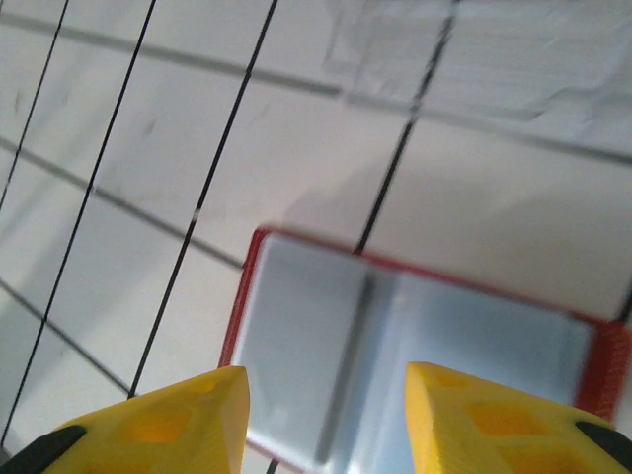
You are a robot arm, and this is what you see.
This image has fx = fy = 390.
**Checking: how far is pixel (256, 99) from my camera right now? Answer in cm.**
Around 21.3 centimeters

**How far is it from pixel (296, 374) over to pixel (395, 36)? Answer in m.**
Around 0.163 meters

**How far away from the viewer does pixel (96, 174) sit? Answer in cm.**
Around 26.5 centimeters

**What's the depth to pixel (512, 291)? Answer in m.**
Around 0.150 meters

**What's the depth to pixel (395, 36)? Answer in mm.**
Around 181 millimeters

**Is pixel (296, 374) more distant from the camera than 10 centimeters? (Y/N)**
Y

